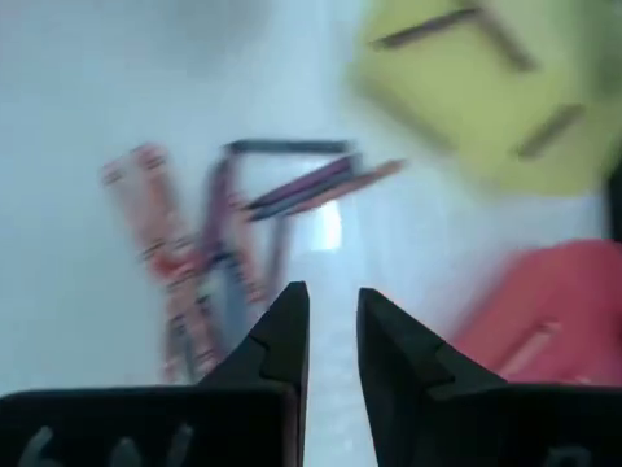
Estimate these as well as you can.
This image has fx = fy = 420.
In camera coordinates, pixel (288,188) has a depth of 34.3 cm.
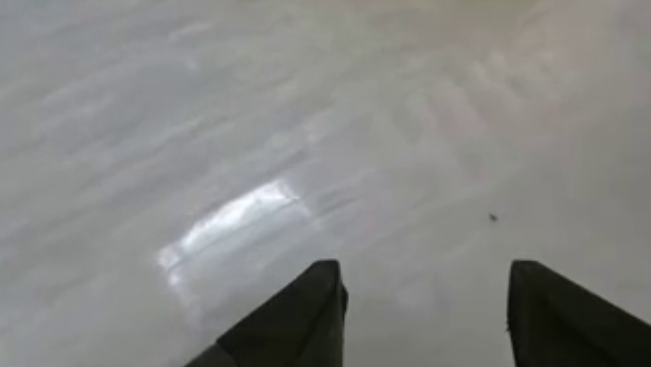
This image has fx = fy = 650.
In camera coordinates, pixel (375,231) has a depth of 16.1 cm.
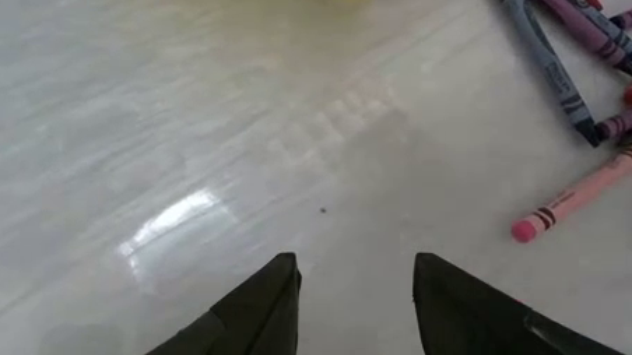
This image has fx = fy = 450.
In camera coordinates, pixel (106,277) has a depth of 14.3 cm.
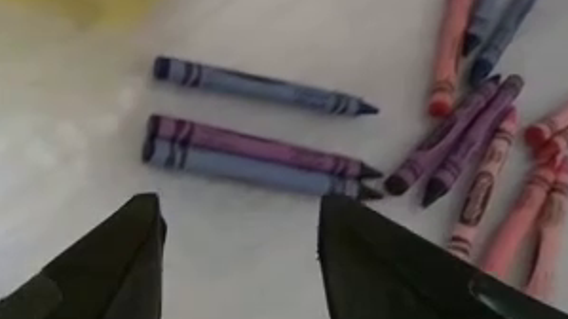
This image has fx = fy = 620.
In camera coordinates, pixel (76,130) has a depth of 19.3 cm.
